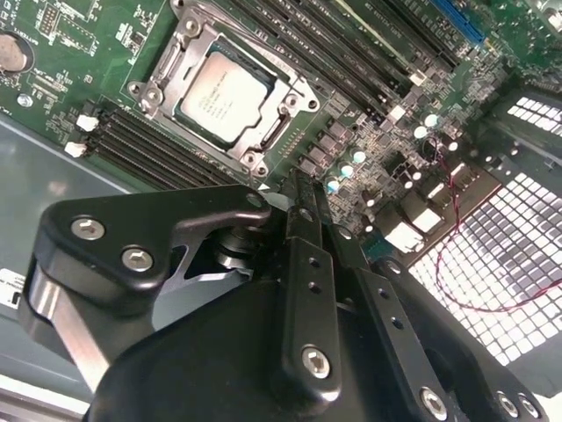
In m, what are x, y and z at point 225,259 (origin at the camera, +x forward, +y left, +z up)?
(0.109, 0.017, -0.016)

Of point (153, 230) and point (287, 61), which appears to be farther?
point (287, 61)

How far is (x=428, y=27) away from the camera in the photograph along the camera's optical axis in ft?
0.648

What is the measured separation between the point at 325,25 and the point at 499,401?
0.191 metres

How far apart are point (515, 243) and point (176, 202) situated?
0.598 ft

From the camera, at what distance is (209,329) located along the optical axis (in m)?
0.068

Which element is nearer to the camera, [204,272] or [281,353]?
[281,353]

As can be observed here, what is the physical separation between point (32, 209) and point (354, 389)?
0.192 meters

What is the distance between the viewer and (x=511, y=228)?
19.3 cm

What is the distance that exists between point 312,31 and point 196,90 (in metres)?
0.076

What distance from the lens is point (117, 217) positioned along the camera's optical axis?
77 millimetres

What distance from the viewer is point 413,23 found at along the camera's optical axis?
0.195 meters

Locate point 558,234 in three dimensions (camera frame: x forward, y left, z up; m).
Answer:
(0.170, -0.138, -0.012)

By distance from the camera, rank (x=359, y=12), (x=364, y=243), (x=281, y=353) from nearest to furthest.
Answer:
(x=281, y=353), (x=359, y=12), (x=364, y=243)

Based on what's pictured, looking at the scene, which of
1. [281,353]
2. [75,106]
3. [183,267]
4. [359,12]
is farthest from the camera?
[75,106]

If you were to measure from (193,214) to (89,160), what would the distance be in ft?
0.598

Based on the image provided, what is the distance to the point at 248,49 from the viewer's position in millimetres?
202

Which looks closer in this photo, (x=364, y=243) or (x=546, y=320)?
(x=546, y=320)

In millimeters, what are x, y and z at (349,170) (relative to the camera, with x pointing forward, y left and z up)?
(237, -48, 26)

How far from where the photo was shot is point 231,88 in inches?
8.18

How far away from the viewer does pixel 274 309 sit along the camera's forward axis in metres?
0.079

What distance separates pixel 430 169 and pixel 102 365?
23.5 centimetres

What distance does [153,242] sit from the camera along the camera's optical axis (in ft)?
0.250
